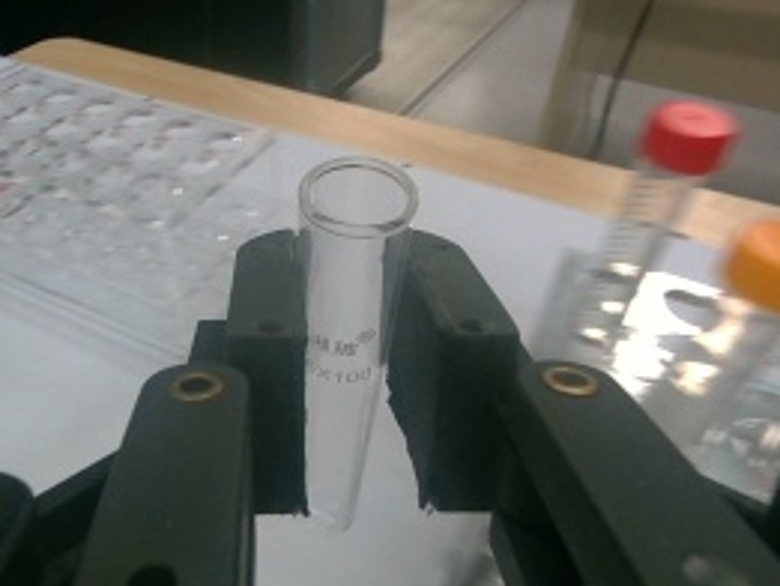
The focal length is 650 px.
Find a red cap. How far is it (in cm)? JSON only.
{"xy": [691, 130], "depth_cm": 16.1}
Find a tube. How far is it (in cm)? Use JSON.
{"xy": [357, 195], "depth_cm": 9.2}
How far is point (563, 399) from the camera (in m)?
0.070
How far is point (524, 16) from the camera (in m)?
2.688
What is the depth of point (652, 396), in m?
0.167
